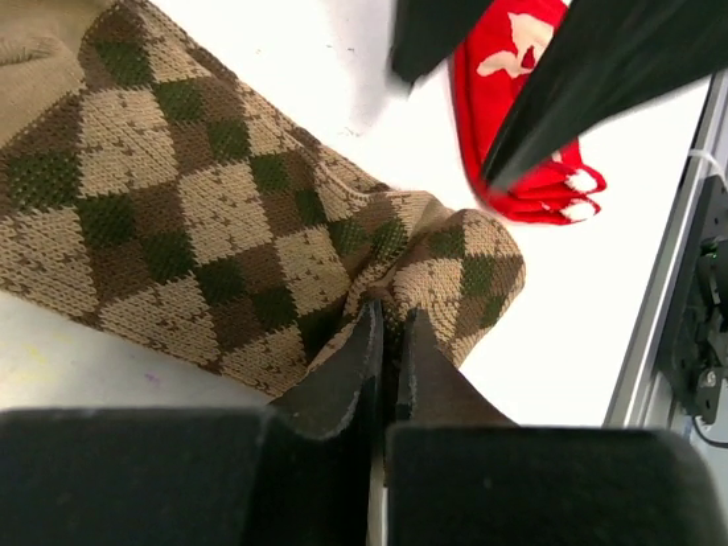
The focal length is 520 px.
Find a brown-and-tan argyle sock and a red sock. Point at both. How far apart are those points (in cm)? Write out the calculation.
Brown-and-tan argyle sock: at (175, 217), depth ≈ 13.2 cm
Red sock: at (506, 42), depth ≈ 23.5 cm
Offset across the image ≈ 13.5 cm
Depth offset = 23.5 - 13.2 = 10.3 cm
Distance = sqrt(offset across the image^2 + depth offset^2) = sqrt(13.5^2 + 10.3^2) = 17.0 cm
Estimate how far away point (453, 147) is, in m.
0.23
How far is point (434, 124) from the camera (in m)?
0.22
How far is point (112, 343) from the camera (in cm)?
12.8
